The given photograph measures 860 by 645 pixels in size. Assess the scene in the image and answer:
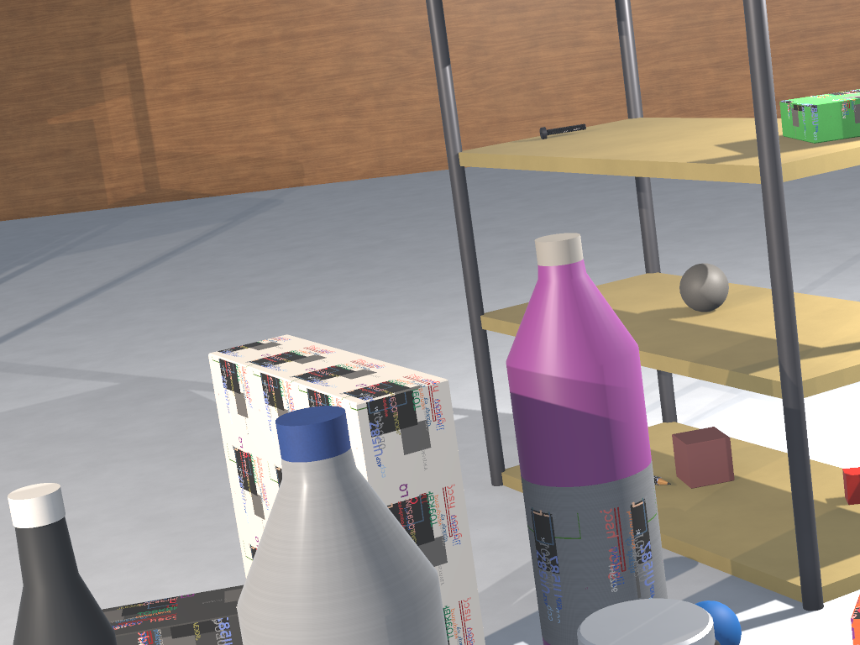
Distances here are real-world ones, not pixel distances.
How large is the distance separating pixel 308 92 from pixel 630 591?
3.52m

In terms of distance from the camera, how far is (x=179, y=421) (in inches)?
80.59

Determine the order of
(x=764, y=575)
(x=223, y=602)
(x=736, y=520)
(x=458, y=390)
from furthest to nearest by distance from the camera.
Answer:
1. (x=458, y=390)
2. (x=736, y=520)
3. (x=764, y=575)
4. (x=223, y=602)

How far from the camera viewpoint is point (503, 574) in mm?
1364

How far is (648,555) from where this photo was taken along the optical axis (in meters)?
1.08

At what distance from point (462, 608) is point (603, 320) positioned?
279 millimetres

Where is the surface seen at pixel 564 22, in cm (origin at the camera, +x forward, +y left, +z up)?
(429.0, -35.2, 78.4)

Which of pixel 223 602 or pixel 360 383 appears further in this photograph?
pixel 223 602

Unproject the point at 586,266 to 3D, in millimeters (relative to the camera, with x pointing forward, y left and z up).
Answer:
(2710, -258, 92)

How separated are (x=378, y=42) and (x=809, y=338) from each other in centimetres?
322.0

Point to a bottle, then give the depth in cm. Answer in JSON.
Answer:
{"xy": [582, 448], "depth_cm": 105.4}

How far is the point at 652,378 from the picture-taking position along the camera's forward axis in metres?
1.93

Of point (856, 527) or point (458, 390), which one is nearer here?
point (856, 527)

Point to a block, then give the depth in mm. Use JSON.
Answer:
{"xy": [703, 457], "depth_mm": 1469}

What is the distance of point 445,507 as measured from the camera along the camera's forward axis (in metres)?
0.83

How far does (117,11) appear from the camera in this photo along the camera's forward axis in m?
4.52

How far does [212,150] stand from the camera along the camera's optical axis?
179.49 inches

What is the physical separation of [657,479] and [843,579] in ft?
0.97

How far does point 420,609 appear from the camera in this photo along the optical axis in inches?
27.03
